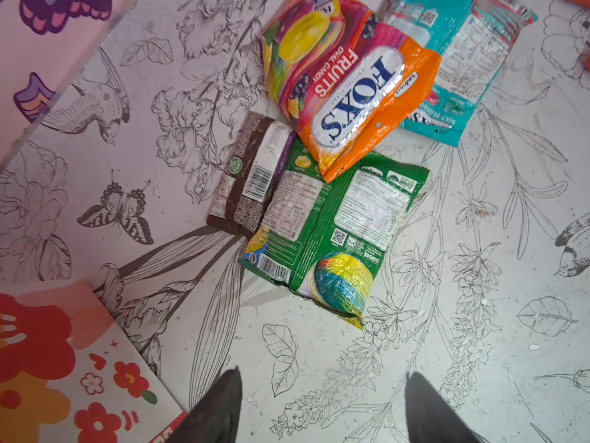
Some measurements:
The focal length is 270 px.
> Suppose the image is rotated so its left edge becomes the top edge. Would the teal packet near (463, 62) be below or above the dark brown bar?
Below.
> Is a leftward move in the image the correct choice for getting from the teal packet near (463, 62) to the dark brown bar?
Yes.
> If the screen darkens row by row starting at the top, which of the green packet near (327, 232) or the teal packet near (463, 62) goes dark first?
The teal packet.
